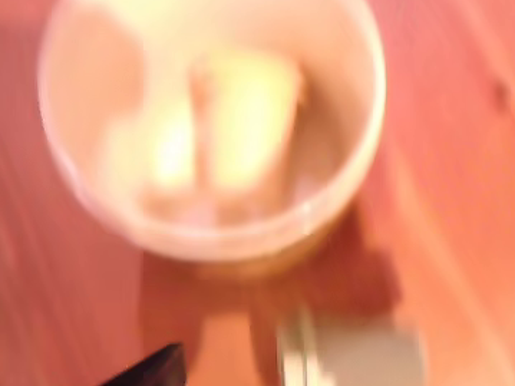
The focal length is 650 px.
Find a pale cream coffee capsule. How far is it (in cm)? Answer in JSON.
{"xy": [345, 368], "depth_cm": 19.0}
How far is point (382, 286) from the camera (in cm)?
22.4
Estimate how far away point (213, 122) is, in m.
0.202
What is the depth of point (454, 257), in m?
0.226
